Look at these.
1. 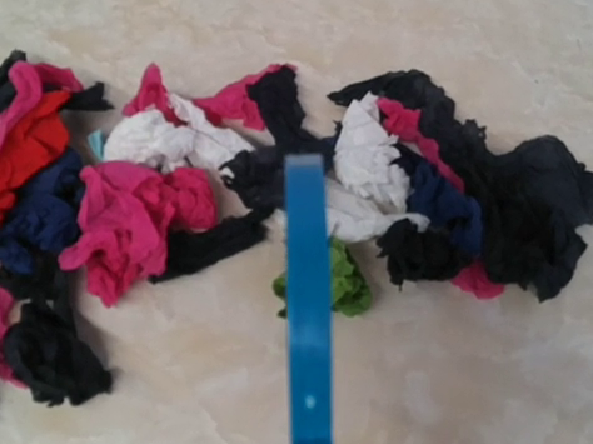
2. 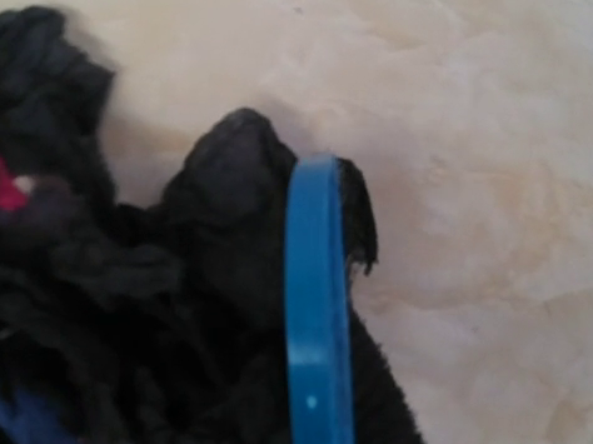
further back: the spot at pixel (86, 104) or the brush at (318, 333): The spot at pixel (86, 104).
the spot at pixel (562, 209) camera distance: 22.1 centimetres.
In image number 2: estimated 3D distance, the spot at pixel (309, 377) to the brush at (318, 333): 0.8 centimetres.
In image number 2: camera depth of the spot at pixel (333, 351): 10.9 centimetres.
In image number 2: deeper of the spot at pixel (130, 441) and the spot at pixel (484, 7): The spot at pixel (484, 7).
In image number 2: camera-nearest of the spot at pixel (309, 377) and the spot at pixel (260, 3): The spot at pixel (309, 377).
